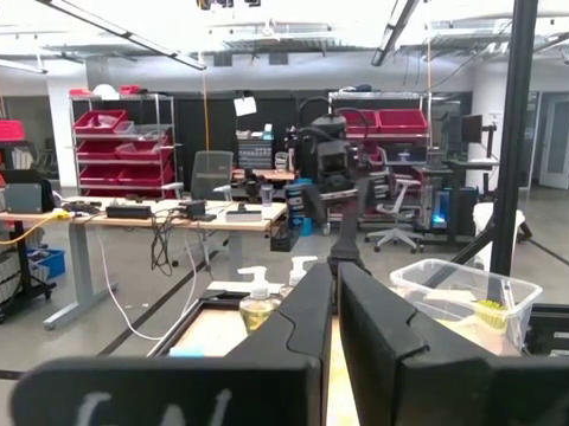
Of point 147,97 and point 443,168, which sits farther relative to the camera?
point 147,97

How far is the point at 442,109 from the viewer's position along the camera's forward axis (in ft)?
16.307

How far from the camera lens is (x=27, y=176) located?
2470mm

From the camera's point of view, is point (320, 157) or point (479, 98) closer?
point (320, 157)

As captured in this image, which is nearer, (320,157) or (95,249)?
(320,157)

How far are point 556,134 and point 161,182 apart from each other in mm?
5694

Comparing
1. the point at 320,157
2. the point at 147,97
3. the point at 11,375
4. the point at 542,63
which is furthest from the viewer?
the point at 542,63

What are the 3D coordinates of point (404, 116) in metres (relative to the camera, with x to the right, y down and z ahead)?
(1.484, -1.189, 4.662)

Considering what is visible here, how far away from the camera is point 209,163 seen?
3718 millimetres

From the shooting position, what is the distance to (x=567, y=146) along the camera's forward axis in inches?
217.54

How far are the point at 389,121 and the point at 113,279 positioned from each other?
11.557 feet

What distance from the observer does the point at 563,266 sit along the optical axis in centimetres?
356.6

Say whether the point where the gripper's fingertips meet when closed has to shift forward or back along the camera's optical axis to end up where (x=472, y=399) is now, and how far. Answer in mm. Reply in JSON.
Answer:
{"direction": "back", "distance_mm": 70}

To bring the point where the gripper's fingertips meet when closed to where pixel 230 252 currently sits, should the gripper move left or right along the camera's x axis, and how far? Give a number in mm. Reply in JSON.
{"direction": "left", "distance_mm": 369}

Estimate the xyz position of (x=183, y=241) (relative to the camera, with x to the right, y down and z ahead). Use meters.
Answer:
(-1.001, 0.289, 3.858)

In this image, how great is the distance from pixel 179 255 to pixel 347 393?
3.349 metres

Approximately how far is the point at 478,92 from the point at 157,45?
4261mm

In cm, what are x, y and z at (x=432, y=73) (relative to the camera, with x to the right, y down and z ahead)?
(199.9, -188.4, 509.7)

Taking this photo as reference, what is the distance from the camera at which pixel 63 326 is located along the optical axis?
261.9cm

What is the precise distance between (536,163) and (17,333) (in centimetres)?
653.5

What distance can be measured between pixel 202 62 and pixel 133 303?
147.44 inches

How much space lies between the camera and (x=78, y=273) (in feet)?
9.288

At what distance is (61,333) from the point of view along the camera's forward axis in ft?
8.305

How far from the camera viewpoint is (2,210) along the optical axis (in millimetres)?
2532

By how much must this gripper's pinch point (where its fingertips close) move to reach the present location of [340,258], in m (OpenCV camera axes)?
(0.119, 0.088, 0.796)

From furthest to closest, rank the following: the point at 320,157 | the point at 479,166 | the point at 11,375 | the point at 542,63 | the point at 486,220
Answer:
1. the point at 542,63
2. the point at 479,166
3. the point at 486,220
4. the point at 11,375
5. the point at 320,157

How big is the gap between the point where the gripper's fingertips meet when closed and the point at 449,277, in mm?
864
